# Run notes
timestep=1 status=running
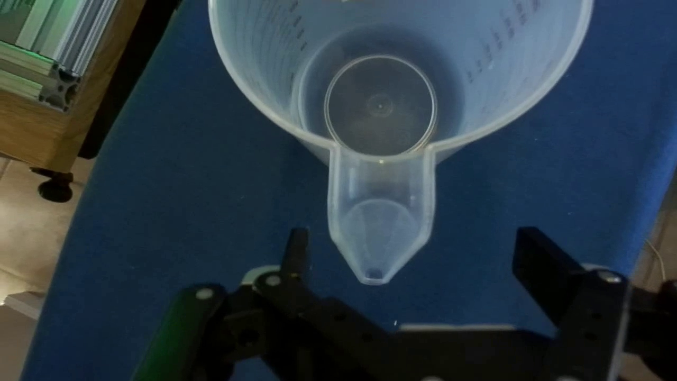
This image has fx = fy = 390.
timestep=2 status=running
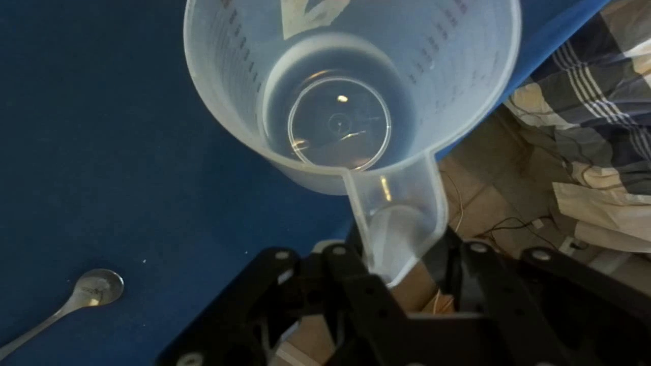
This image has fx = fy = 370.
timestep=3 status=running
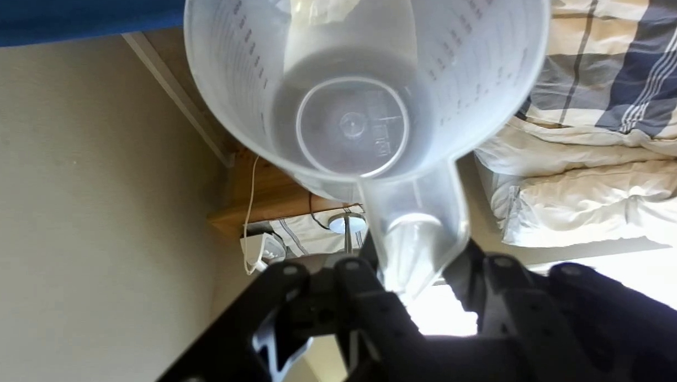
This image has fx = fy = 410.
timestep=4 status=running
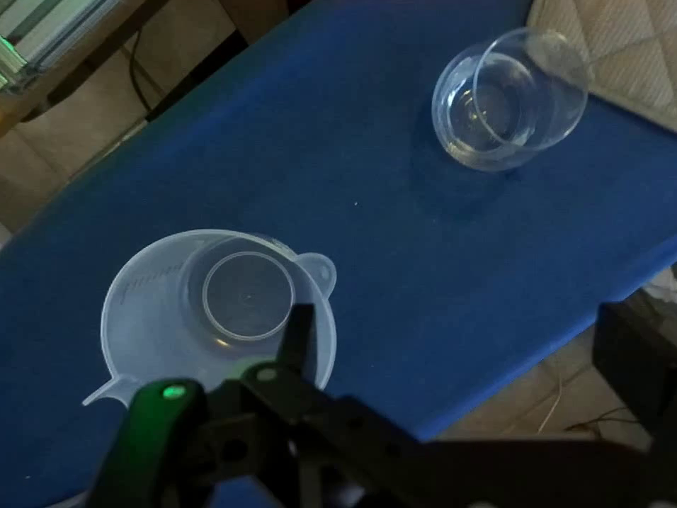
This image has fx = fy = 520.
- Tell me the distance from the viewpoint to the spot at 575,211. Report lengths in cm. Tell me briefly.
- 41.5 cm or so.
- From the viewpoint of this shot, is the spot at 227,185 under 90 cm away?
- Yes.
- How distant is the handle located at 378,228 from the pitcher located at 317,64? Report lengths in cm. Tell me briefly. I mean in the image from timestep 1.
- 14.4 cm
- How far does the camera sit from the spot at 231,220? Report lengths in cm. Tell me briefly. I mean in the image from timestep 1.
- I'd say 24.2 cm.
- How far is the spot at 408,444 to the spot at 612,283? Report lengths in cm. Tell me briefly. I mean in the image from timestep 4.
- My estimate is 40.7 cm.
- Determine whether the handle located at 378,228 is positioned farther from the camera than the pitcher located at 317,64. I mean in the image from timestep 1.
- No.
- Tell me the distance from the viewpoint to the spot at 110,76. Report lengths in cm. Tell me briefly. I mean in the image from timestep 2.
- The depth is 28.2 cm.
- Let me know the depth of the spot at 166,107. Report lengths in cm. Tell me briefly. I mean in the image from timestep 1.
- About 25.0 cm.
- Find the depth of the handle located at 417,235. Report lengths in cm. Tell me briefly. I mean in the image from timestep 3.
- Roughly 14.6 cm.
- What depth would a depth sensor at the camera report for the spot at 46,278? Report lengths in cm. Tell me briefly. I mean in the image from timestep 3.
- Close to 92.8 cm.
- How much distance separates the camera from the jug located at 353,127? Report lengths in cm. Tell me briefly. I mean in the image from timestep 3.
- 23.3 cm.
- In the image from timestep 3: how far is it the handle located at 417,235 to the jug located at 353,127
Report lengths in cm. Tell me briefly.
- Around 10.4 cm, point to point.
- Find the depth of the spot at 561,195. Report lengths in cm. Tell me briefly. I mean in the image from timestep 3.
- 118.0 cm or so.
